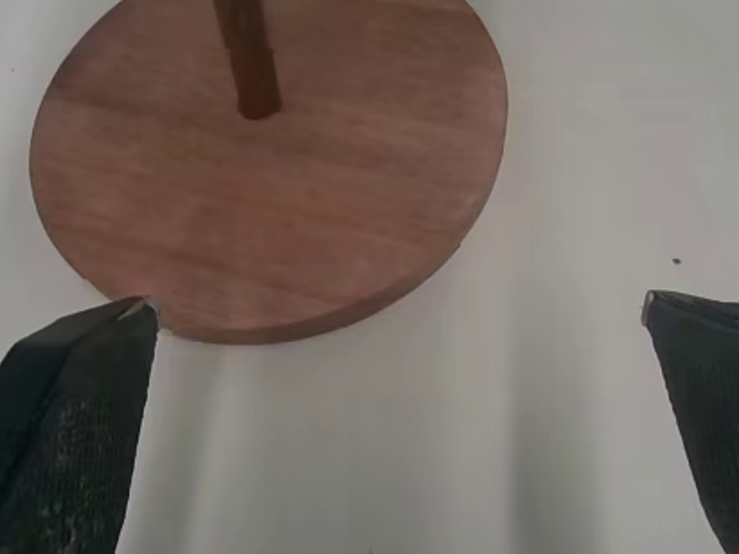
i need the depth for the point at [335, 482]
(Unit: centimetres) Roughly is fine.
17
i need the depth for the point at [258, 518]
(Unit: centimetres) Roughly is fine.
17
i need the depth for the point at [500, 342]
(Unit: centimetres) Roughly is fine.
18
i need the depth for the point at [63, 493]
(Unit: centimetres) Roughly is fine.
7
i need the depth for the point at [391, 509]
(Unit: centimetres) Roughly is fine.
16
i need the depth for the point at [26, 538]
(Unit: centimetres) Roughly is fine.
6
